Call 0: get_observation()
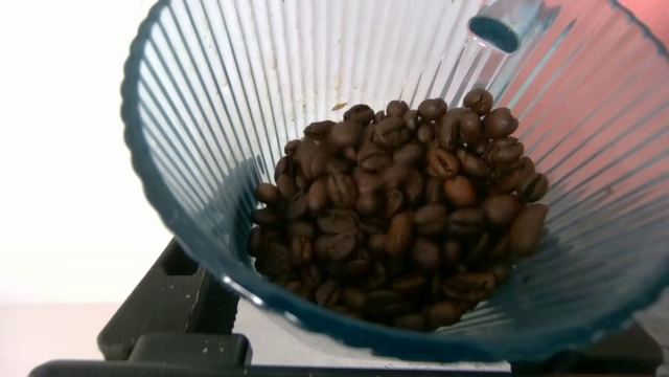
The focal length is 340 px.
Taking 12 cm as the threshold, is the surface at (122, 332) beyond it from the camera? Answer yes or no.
No

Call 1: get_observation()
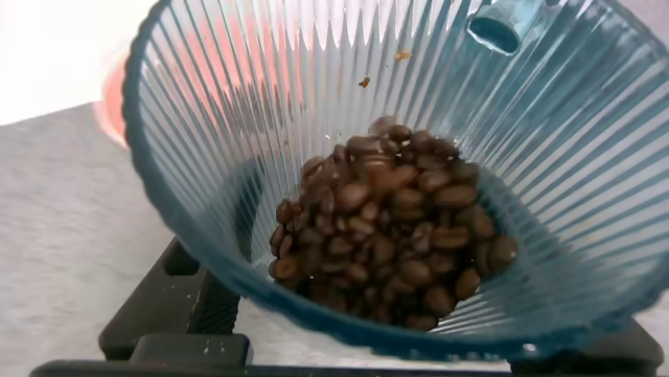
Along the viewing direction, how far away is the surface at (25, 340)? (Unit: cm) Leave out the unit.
25.0

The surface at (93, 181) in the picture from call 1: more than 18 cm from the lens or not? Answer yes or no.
Yes

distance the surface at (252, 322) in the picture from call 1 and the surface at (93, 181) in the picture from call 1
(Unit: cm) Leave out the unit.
20.0

